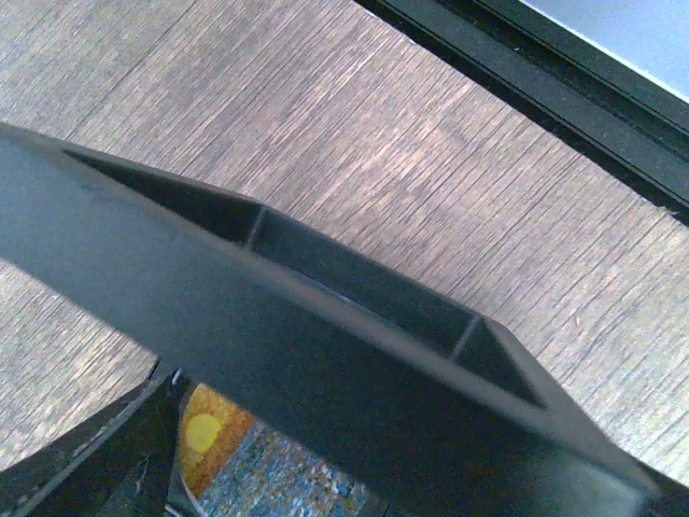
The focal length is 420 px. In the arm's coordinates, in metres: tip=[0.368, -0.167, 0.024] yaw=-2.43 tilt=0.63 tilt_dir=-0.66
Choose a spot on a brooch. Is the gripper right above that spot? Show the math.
Brooch: pixel (243, 466)
Spot straight below the gripper: (354, 404)
Error right in the image ≈ -0.022 m
Error up in the image ≈ -0.012 m
Image right, in the arm's axes = (cos(yaw), sin(yaw)) = (cos(-2.43), sin(-2.43)) = (-0.757, -0.653)
Image up, in the arm's axes = (-sin(yaw), cos(yaw)) = (0.653, -0.757)
Move = error right * image right + error up * image up = -0.022 * (-0.757, -0.653) + (-0.012) * (0.653, -0.757) = (0.009, 0.023) m
New position = tip + move = (0.368, -0.167) + (0.009, 0.023) = (0.377, -0.144) m
Distance to move = sqrt(0.009^2 + 0.023^2) = 0.025 m
Lined up (within 0.02 m)? 0.025 >= 0.02, so no
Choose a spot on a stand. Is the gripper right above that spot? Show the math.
Stand: pixel (323, 323)
Spot straight below the gripper: (354, 404)
Error right in the image ≈ 0.007 m (measured parallel to the ground, though from here the point appears left of the landing spot)
Error up in the image ≈ 0.018 m
Image right, in the arm's axes = (cos(yaw), sin(yaw)) = (cos(-2.43), sin(-2.43)) = (-0.757, -0.653)
Image up, in the arm's axes = (-sin(yaw), cos(yaw)) = (0.653, -0.757)
Move = error right * image right + error up * image up = 0.007 * (-0.757, -0.653) + 0.018 * (0.653, -0.757) = (0.006, -0.018) m
New position = tip + move = (0.368, -0.167) + (0.006, -0.018) = (0.374, -0.185) m
Distance to move = sqrt(0.006^2 + (-0.018)^2) = 0.019 m
Lined up (within 0.02 m)? 0.019 < 0.02, so yes
